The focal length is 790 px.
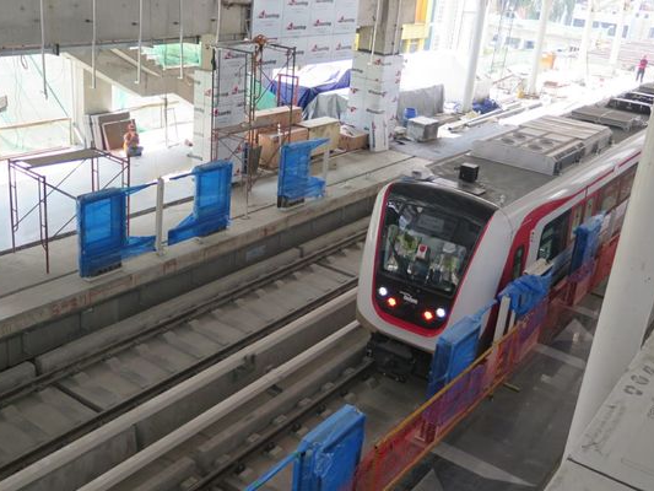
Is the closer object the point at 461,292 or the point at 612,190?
the point at 461,292

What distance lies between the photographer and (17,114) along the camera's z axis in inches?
757

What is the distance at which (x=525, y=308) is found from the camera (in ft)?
35.2

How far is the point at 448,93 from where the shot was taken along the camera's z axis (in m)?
29.2

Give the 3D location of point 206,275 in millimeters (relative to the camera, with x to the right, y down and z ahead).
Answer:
(-2179, 545, 14395)

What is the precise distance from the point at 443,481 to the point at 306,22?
12.0m

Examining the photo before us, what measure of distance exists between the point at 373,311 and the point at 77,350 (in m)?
4.27

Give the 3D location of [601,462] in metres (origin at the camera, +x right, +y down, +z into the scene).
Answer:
(1.89, 1.49, 5.44)

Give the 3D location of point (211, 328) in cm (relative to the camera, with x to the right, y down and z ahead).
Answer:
(-184, 132, 1269)

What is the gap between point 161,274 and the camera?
13210 mm

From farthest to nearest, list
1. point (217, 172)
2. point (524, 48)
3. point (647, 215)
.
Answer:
point (524, 48), point (217, 172), point (647, 215)

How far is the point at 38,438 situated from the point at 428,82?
21675 millimetres

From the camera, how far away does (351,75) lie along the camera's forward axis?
21.6 meters

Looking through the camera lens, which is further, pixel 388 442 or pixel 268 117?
pixel 268 117

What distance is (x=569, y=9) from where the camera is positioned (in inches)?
1533

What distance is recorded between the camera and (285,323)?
43.0 feet

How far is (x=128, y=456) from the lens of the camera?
950cm

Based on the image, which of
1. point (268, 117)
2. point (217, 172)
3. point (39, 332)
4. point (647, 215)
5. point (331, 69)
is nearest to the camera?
point (647, 215)

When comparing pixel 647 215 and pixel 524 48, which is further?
pixel 524 48

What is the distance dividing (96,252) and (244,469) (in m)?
4.58

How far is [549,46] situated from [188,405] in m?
35.6

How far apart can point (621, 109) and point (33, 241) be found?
42.3ft

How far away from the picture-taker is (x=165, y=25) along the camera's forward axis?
15079 millimetres
